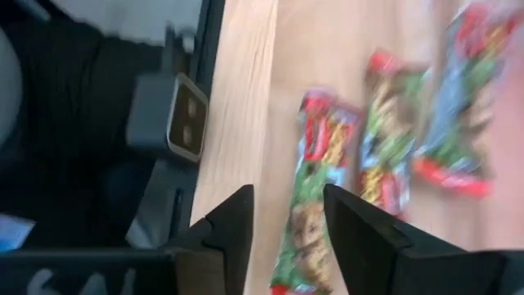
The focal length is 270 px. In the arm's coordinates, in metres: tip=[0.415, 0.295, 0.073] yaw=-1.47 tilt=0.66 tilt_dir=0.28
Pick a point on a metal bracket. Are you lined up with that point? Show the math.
Metal bracket: at (184, 119)
Spot straight below the gripper: (294, 207)
Gap right in the picture ~ -0.061 m
Gap up in the picture ~ 0.048 m
Picture right, in the arm's axes = (cos(yaw), sin(yaw)) = (cos(-1.47), sin(-1.47)) = (0.101, -0.995)
Picture up, in the arm's axes = (-sin(yaw), cos(yaw)) = (0.995, 0.101)
Move = gap right * picture right + gap up * picture up = -0.061 * (0.101, -0.995) + 0.048 * (0.995, 0.101) = (0.042, 0.066) m
Target = tip + move = (0.415, 0.295) + (0.042, 0.066) = (0.457, 0.361) m
Length of the move = sqrt(0.042**2 + 0.066**2) = 0.078 m
Lined up (within 0.02 m)? 0.078 >= 0.02, so no
